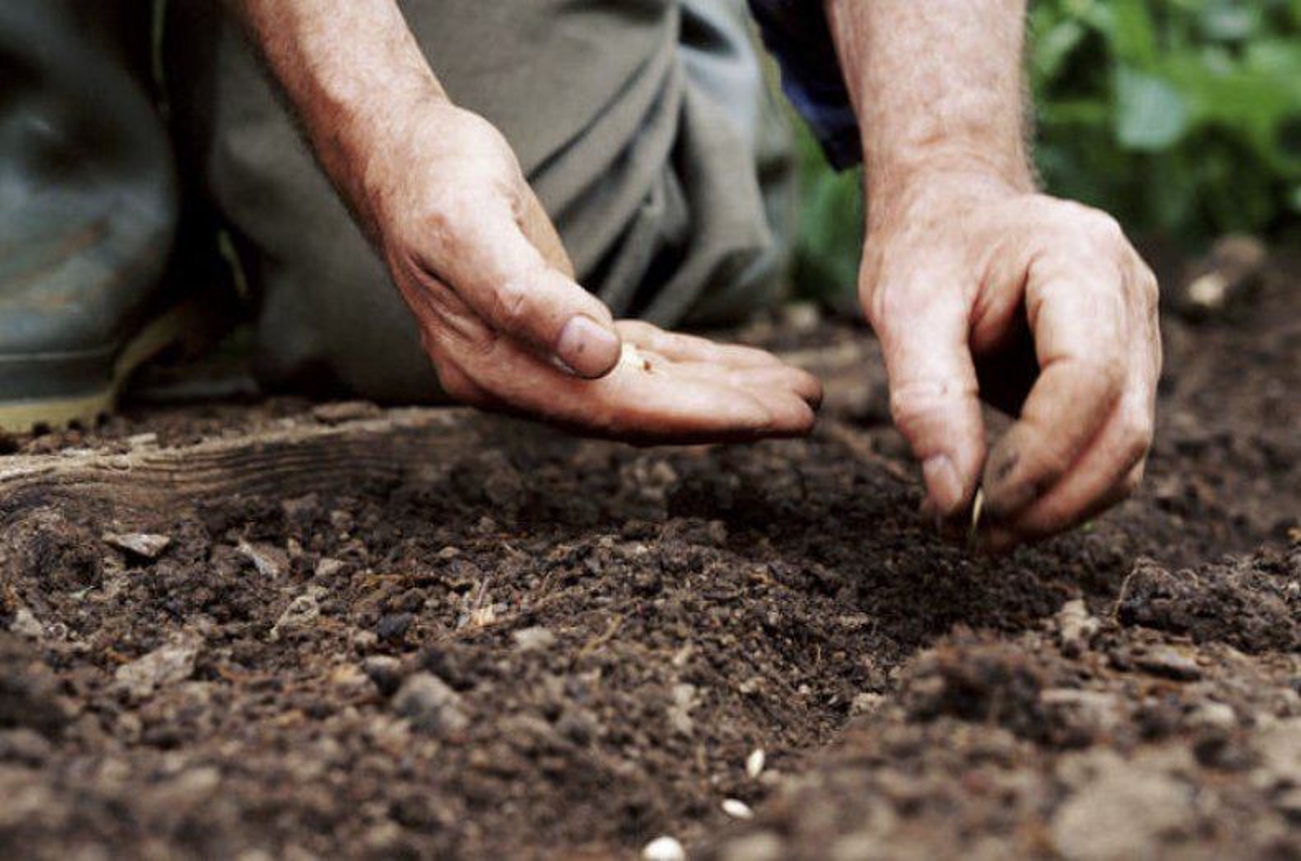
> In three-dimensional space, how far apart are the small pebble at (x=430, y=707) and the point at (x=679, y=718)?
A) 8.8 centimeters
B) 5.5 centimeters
A
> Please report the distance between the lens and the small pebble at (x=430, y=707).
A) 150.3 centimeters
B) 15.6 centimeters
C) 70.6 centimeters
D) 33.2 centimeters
C
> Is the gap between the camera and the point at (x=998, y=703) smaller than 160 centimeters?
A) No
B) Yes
B
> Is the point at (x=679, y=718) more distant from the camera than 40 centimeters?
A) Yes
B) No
A
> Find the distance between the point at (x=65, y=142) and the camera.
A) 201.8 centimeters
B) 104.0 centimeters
B
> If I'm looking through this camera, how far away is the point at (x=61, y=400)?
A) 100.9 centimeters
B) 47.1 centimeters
A
